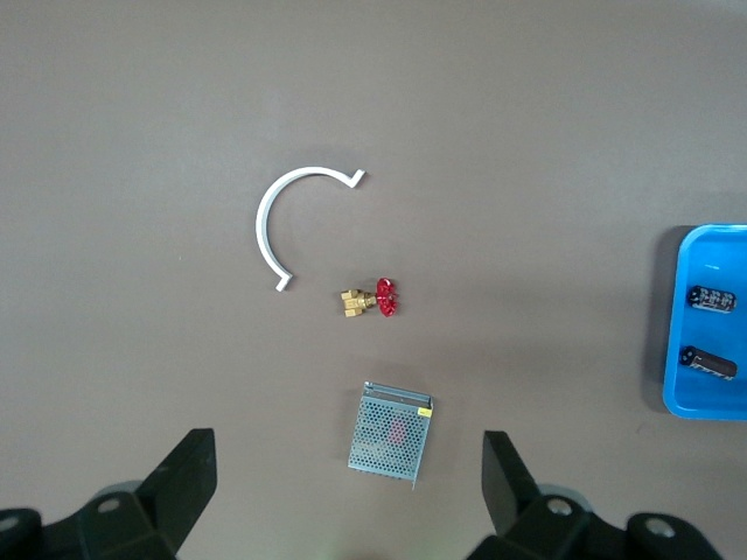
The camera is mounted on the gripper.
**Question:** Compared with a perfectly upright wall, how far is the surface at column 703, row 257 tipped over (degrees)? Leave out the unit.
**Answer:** 90

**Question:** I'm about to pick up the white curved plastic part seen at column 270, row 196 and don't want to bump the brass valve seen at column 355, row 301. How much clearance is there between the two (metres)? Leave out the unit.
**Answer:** 0.070

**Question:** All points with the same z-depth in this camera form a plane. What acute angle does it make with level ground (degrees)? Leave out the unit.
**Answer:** 8

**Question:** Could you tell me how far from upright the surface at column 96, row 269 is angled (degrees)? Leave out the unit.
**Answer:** 90

